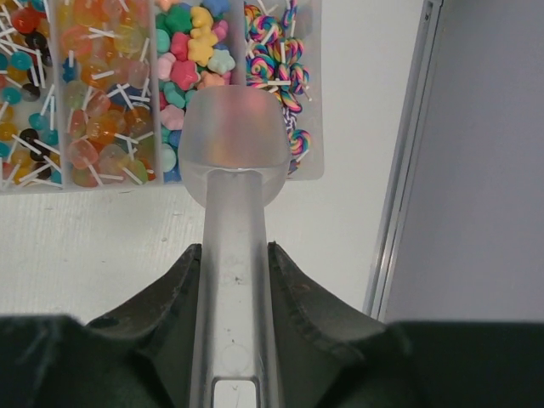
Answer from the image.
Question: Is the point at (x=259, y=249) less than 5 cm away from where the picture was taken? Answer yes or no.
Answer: no

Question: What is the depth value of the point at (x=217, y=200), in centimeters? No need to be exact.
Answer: 14 cm

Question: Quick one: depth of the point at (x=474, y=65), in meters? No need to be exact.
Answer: 0.45 m

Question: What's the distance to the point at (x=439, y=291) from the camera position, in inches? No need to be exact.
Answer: 17 in

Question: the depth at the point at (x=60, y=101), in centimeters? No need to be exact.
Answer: 25 cm

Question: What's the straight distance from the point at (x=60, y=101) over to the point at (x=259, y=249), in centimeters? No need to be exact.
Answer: 21 cm

